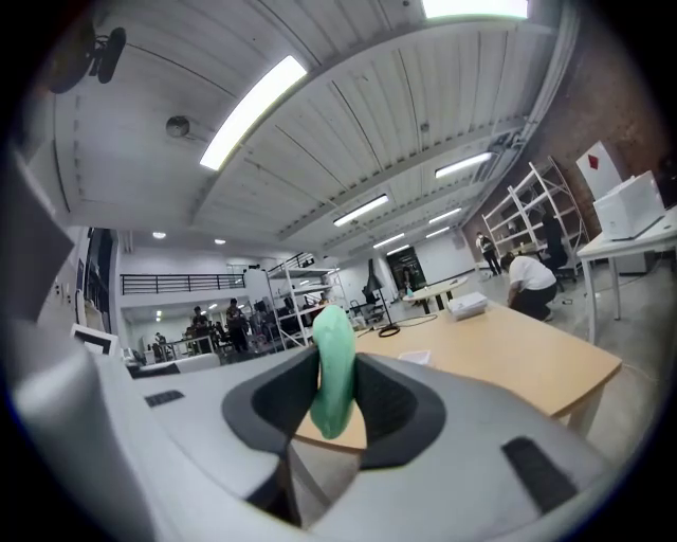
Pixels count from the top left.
### How far does the surface at (292, 228) lie from the point of view of this shot (feet)?
11.8ft

### Which object, the surface at (399, 141) or the surface at (251, 231), has more distance to the camera?
the surface at (251, 231)

### Given the surface at (315, 196) and the surface at (388, 327), return the one farther from the camera.
the surface at (315, 196)

### What's the camera depth reading for the surface at (225, 178) (feet)?
5.0ft

### How far do you reckon the surface at (251, 231) is from the surface at (399, 141) (feet)?
10.9ft

### What is the distance between the camera and the surface at (336, 222) (feet)?
11.0ft

